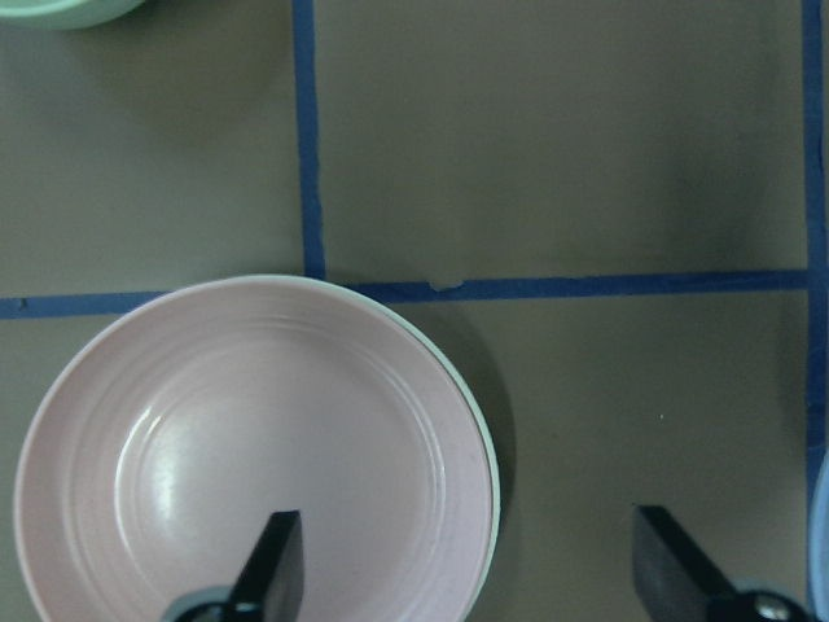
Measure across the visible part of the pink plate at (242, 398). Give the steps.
Physical size ~ 20.8 cm
Edge pixels: (23, 449), (491, 449)
Size in pixels = 491 - 23 = 468 px
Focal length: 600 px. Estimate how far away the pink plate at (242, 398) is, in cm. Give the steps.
Depth = focal length * physical size / size in pixels = 600 * 20.8 / 468 = 26.7 cm
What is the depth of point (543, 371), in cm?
30.4
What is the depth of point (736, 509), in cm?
31.0
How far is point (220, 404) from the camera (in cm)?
29.2
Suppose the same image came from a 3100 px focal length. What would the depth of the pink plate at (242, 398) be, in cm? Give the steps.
Depth = focal length * physical size / size in pixels = 3100 * 20.8 / 468 = 137.8 cm
